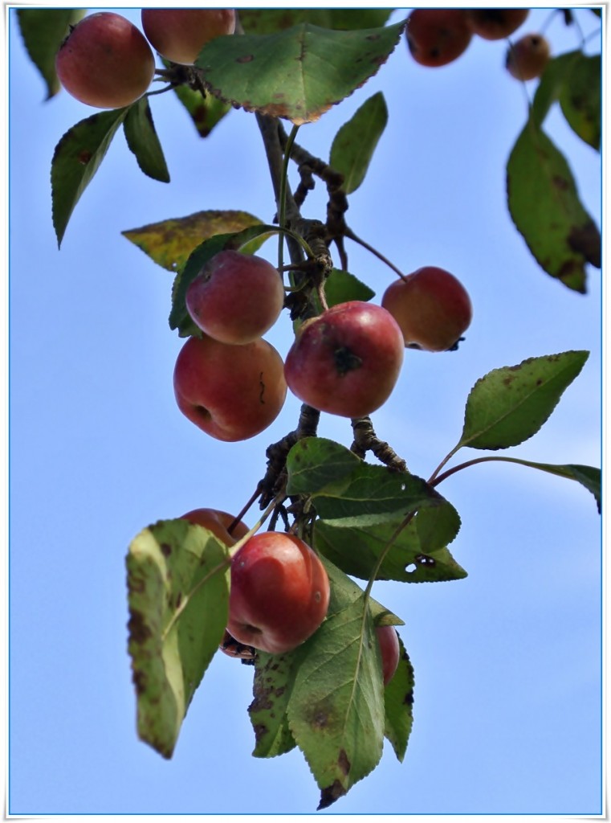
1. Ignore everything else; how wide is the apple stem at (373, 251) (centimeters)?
approx. 0.2 cm
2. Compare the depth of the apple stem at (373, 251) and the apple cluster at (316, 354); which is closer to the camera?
the apple cluster
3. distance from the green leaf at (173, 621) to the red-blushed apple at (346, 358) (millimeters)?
approx. 90 mm
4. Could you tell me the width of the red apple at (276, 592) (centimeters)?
approx. 3.6 cm
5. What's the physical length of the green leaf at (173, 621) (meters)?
approx. 0.063 m
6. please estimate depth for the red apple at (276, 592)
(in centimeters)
approx. 40.5 cm
